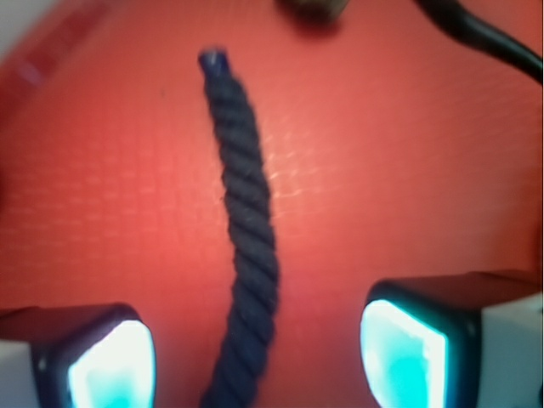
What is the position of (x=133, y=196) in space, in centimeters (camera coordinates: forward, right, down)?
(10.8, -4.8, -0.4)

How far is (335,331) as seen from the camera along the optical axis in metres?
0.10

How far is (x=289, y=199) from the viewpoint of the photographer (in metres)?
0.11

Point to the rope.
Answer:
[246,247]

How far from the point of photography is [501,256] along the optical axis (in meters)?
0.10

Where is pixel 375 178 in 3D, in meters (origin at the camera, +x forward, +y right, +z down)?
(0.109, 0.046, -0.012)

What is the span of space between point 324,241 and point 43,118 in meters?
0.13

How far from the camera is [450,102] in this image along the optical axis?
0.377ft

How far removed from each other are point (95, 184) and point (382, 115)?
0.393 ft

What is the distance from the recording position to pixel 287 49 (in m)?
0.12

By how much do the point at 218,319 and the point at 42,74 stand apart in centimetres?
13.1

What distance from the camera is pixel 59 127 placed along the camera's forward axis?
0.11 meters

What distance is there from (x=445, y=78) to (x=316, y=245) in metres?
0.09

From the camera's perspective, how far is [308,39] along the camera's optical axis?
0.391 ft

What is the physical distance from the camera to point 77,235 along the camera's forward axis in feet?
0.35
